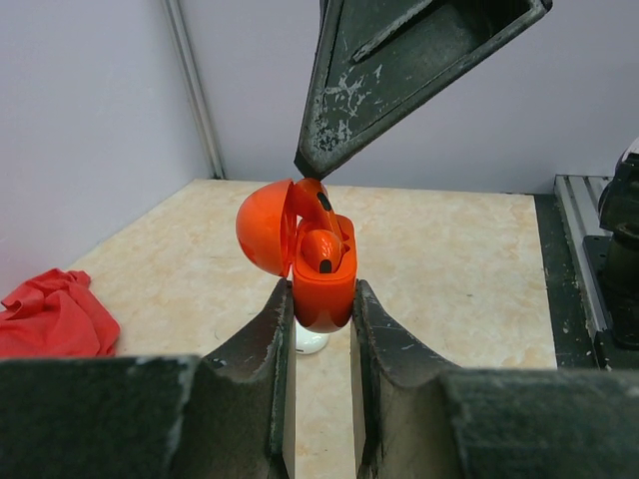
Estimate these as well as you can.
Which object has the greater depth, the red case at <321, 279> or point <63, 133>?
Point <63, 133>.
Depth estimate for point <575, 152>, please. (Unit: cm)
66.7 cm.
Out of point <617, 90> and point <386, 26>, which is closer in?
Point <386, 26>.
